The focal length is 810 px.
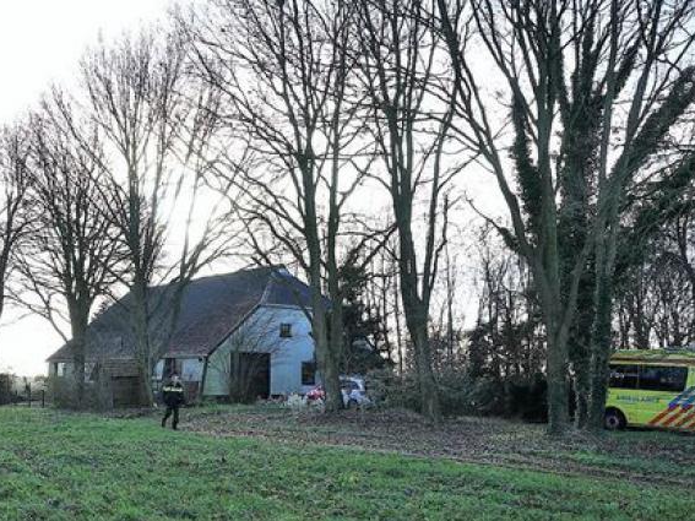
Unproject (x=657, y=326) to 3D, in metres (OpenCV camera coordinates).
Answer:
(13.79, 2.95, 37.26)

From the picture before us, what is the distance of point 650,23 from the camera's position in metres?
16.7

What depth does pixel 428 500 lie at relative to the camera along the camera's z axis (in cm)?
936

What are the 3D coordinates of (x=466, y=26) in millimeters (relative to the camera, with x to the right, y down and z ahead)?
(2580, -5105, 17957)

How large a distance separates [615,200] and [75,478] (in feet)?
43.6

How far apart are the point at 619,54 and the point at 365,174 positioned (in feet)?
23.9

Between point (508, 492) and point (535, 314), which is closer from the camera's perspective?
point (508, 492)

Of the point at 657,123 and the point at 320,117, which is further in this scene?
the point at 320,117

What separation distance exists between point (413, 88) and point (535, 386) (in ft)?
44.5

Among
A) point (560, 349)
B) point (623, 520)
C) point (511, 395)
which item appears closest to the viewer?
point (623, 520)

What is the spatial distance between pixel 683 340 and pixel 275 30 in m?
22.0

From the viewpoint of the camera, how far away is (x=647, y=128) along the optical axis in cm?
1865

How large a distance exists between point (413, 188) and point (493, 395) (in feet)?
39.4

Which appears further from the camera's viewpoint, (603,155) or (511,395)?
(511,395)

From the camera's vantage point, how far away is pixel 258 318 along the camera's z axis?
132 feet

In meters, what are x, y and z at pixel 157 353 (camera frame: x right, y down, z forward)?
(-7.25, 3.55, 30.71)

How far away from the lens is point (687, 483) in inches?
468

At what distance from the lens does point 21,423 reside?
21.2 meters

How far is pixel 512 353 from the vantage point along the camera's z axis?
37402mm

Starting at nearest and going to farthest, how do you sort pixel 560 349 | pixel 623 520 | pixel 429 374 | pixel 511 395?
pixel 623 520 < pixel 560 349 < pixel 429 374 < pixel 511 395

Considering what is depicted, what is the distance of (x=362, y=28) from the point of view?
64.9 feet

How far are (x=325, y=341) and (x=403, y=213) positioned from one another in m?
4.82

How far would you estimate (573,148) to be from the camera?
2074 centimetres
